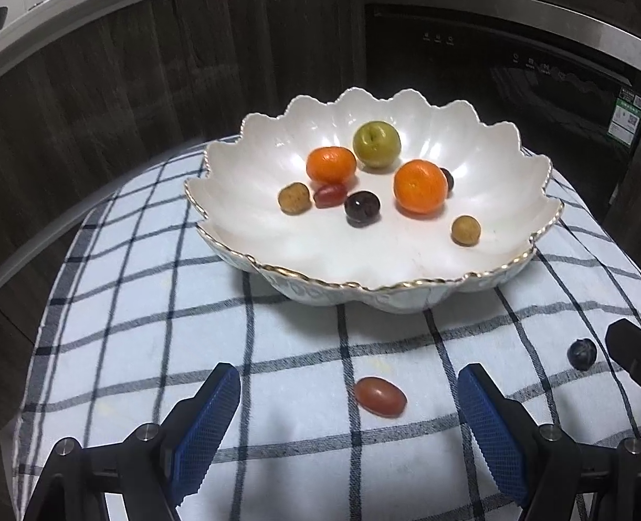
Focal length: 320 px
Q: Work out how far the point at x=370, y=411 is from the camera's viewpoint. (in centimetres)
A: Around 15.8cm
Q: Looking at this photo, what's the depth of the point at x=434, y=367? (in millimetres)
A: Around 177mm
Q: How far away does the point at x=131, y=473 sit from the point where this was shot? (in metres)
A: Around 0.054m
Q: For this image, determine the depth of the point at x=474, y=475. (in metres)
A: Around 0.126m
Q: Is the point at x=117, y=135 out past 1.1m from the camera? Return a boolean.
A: False
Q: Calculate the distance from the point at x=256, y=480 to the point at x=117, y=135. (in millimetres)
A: Around 592mm
